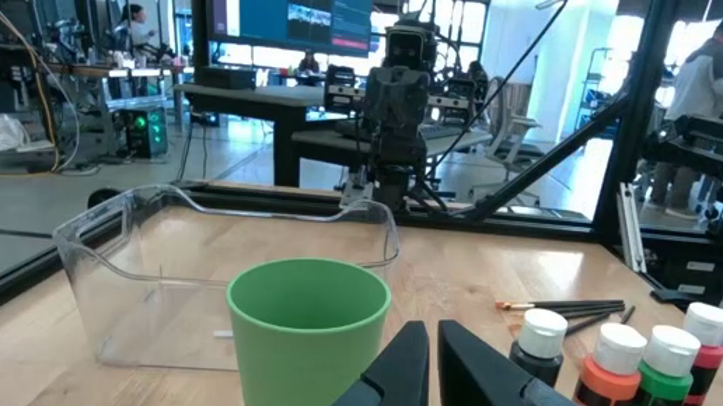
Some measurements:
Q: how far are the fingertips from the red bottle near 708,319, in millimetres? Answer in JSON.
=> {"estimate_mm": 293}
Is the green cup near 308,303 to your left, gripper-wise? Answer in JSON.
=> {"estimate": true}
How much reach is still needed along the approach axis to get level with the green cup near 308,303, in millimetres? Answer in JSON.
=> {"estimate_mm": 153}
